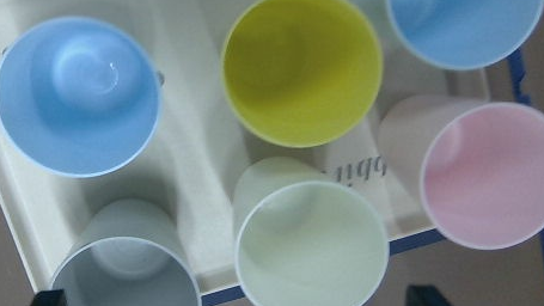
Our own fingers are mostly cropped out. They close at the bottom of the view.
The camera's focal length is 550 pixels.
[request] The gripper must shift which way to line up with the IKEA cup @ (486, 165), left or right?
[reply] right
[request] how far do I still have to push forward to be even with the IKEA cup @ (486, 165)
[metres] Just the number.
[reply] 0.135
